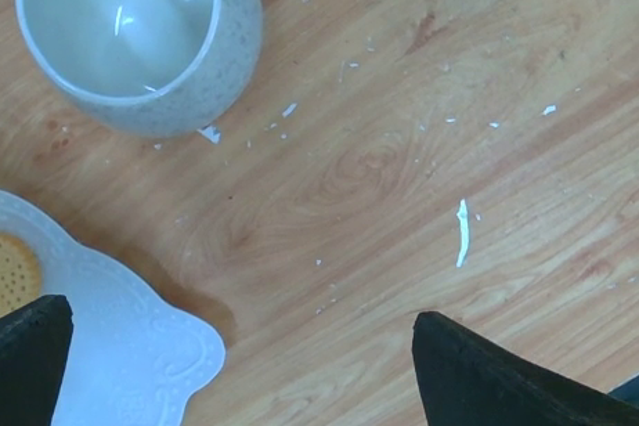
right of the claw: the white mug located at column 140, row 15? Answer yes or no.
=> No
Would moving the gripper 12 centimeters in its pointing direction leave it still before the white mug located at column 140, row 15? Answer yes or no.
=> Yes
